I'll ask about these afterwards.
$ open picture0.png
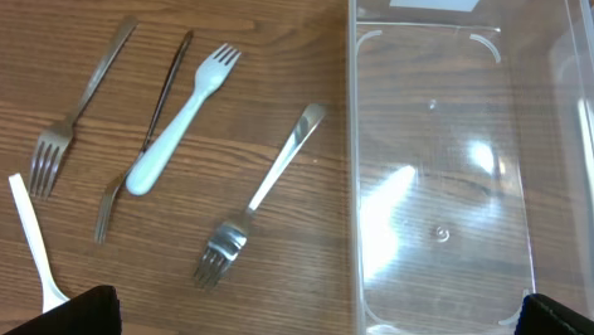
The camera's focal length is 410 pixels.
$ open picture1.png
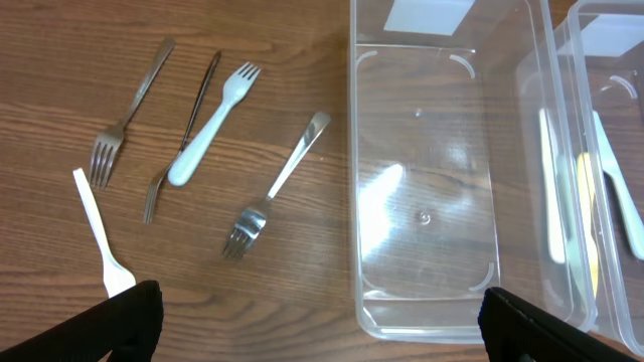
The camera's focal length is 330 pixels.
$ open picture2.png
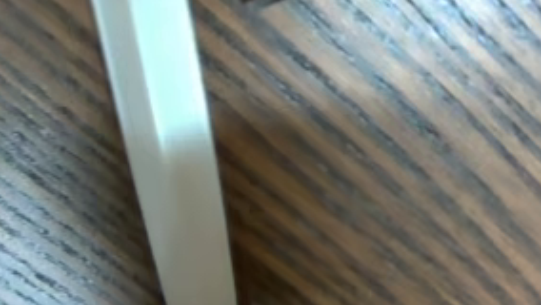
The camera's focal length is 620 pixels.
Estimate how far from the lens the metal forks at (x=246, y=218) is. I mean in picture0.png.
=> 35.0 cm
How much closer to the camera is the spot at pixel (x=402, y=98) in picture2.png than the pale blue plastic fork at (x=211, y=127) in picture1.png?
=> 27.0 cm
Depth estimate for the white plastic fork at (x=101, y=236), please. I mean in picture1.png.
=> 32.0 cm
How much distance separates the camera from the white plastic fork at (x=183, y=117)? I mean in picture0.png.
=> 36.7 cm
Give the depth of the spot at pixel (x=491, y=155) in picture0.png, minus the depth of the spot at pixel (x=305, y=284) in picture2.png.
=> 27.9 cm
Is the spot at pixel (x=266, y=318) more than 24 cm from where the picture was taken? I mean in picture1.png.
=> Yes
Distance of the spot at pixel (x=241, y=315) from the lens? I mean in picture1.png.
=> 31.8 cm
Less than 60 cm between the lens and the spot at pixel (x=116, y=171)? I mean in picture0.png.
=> Yes
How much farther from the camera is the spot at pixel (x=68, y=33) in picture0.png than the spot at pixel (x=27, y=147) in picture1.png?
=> 5.3 cm
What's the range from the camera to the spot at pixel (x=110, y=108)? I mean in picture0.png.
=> 37.0 cm
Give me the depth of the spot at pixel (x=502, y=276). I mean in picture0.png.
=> 34.3 cm
